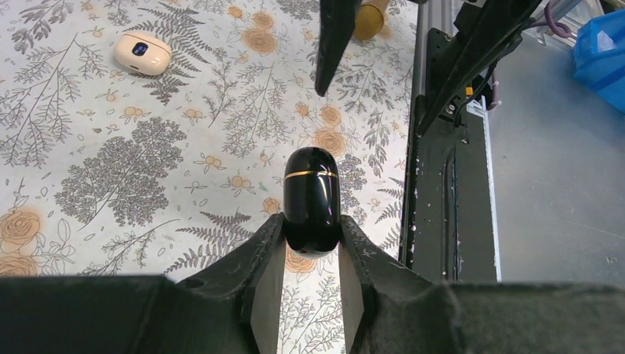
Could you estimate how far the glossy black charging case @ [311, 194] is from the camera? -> It's about 122mm away.
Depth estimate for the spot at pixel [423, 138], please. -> Approximately 470mm.
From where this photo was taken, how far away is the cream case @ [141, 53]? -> The camera is 355mm from the cream case @ [141, 53].
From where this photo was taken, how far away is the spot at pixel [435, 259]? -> 390mm.
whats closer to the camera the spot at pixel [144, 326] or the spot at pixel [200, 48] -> Looks like the spot at pixel [144, 326].
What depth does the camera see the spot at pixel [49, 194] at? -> Approximately 289mm.
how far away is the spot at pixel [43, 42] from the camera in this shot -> Estimated at 349mm.
